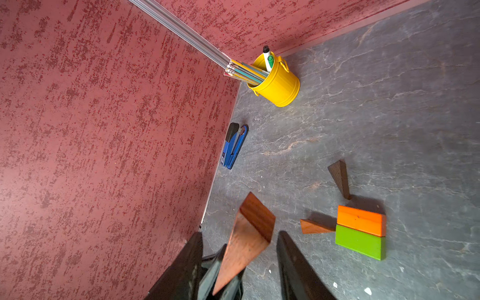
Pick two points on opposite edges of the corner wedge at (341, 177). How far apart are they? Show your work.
Physical size ≈ 5.7 cm
Edge pixels: (334, 162), (349, 191)
Size in pixels = √((349 − 334)² + (191 − 162)²) = 33 px
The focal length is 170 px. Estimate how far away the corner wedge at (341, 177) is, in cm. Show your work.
Distance = focal length × physical size / size in pixels = 170 × 5.7 / 33 = 29.4 cm
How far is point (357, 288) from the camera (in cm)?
27.0
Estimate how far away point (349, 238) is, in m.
0.27
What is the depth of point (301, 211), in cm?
37.2
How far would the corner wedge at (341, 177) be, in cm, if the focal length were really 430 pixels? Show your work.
Distance = focal length × physical size / size in pixels = 430 × 5.7 / 33 = 74.3 cm
